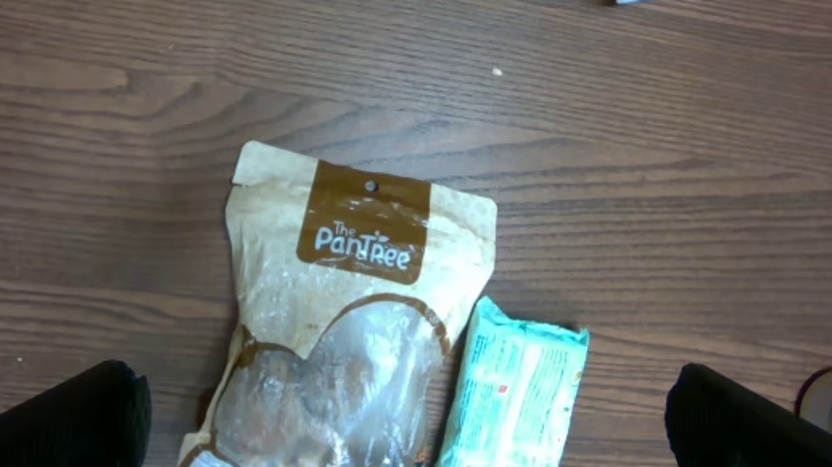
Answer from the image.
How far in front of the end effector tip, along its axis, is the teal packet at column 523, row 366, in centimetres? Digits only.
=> 16.3
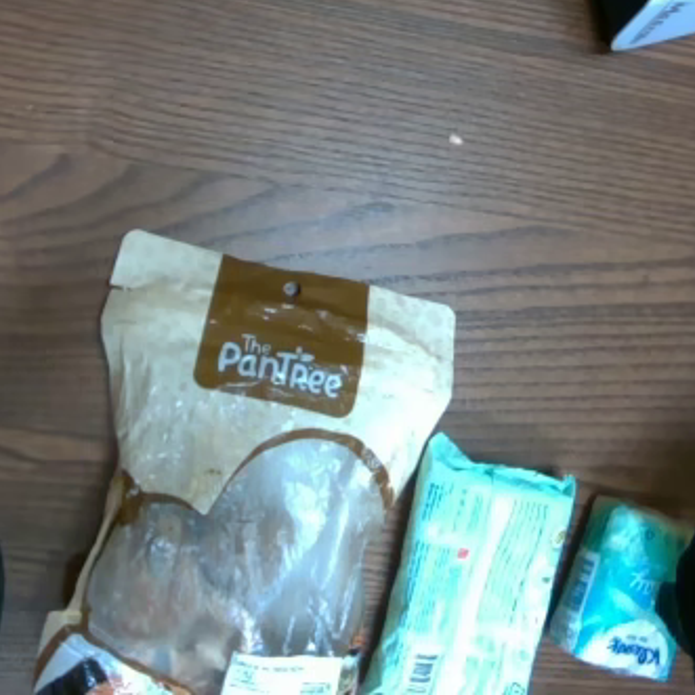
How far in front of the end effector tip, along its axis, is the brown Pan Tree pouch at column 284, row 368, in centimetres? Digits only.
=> 17.9
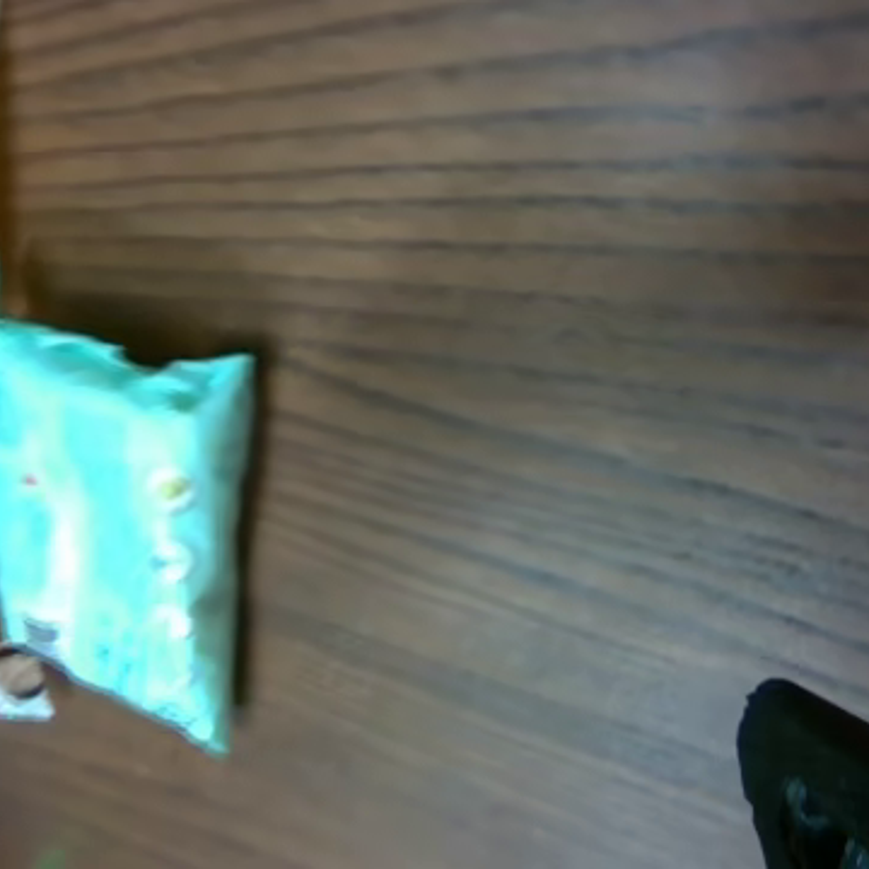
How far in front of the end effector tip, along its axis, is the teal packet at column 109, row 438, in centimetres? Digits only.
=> 7.7
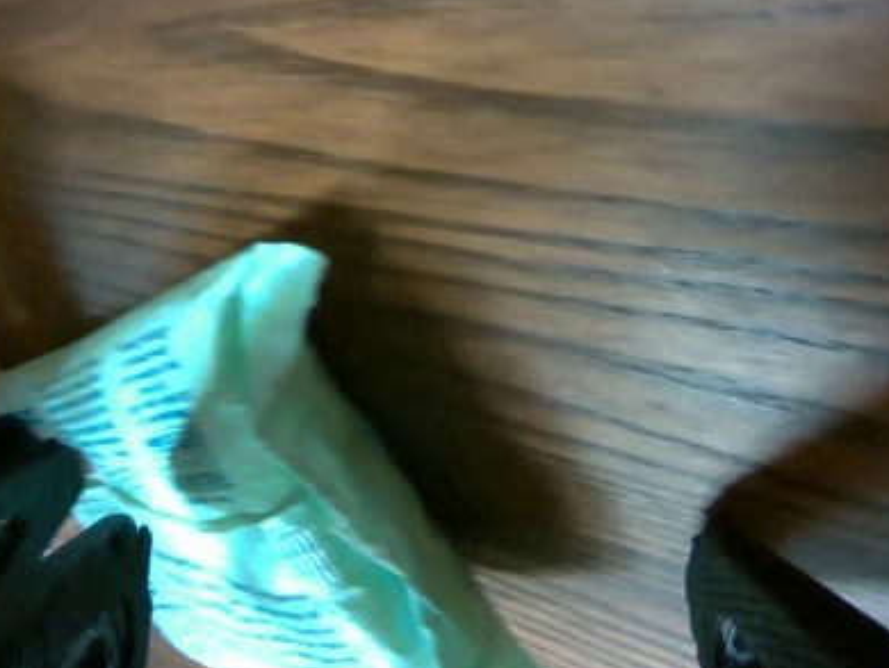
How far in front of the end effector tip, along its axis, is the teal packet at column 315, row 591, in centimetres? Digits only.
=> 0.8
